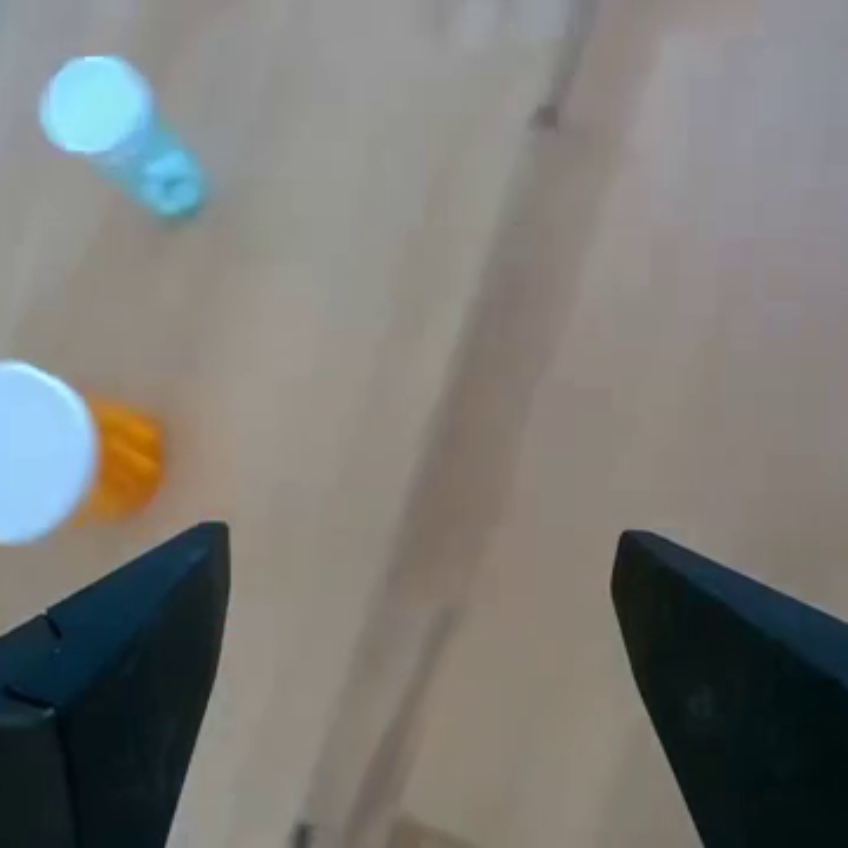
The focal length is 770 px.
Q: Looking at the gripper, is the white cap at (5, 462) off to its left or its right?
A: That's left.
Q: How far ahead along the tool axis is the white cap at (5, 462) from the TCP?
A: 3.2 in forward.
